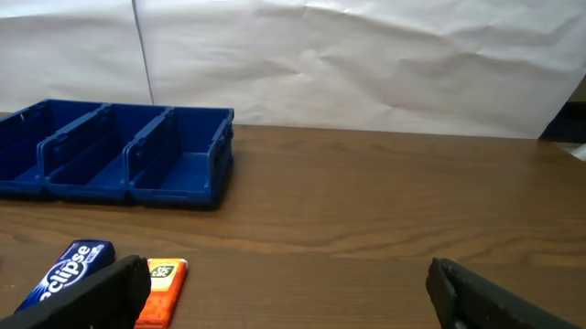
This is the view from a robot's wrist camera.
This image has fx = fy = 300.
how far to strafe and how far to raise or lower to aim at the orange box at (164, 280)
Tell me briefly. About 0.117 meters left and 0.144 meters down.
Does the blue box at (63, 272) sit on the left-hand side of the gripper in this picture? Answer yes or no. yes
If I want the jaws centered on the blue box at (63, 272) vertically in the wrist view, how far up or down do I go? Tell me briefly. 0.132 meters down in the tool frame.
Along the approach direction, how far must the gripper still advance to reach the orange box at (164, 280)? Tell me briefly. 0.114 meters forward.
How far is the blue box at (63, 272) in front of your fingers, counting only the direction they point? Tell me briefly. 0.109 meters or so.
